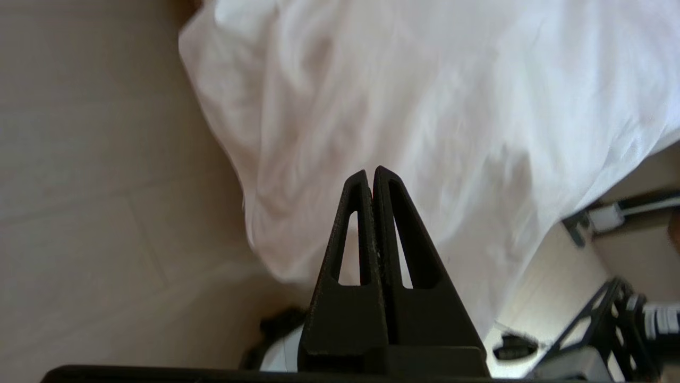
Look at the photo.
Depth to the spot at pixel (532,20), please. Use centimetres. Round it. Depth: 24 centimetres.
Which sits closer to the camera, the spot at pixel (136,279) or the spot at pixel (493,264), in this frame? I'd say the spot at pixel (493,264).
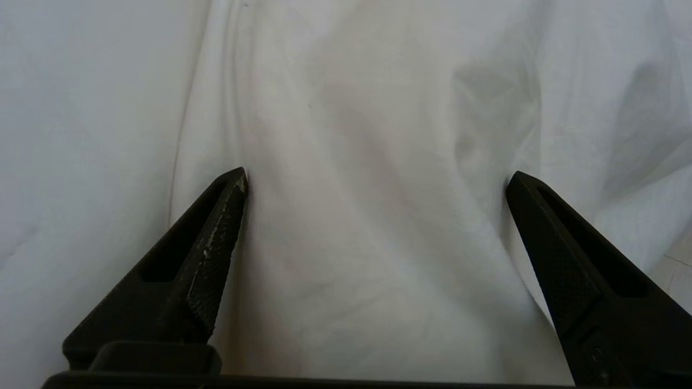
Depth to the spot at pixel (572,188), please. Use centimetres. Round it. Depth: 15 centimetres.
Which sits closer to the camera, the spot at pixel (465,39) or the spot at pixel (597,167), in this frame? I'd say the spot at pixel (465,39).
